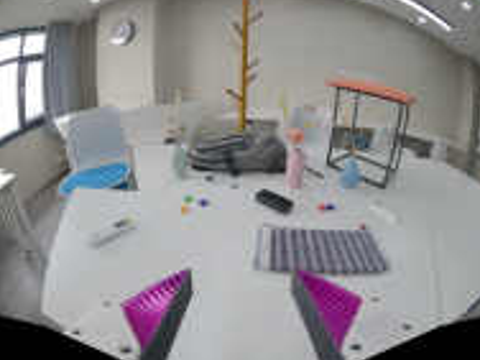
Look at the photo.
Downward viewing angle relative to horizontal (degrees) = 25
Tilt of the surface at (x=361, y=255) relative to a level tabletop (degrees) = 2
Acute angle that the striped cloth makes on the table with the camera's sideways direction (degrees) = 8
